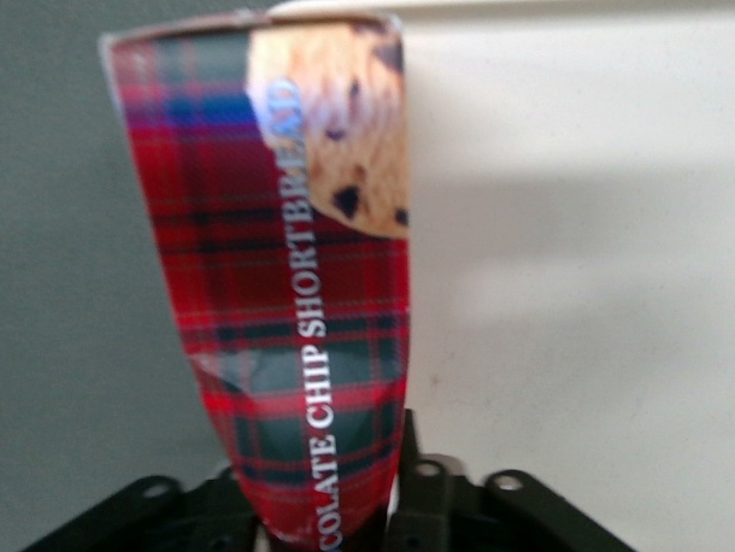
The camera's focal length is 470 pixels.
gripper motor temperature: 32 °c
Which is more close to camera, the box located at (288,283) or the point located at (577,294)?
the box
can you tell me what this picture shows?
a black gripper is holding a red plaid box of chocolate chip shortbread, with a white surface on the right and a grey one on the left.
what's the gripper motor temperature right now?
the gripper motor is at 32 °c.
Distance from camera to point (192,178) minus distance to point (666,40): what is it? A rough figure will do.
-64 millimetres
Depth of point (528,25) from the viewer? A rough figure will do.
131 millimetres
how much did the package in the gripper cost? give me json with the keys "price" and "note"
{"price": null, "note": "can't tell the price from the photo"}
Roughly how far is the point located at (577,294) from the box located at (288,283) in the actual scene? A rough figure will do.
122 millimetres
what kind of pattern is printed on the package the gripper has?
tartan plaid
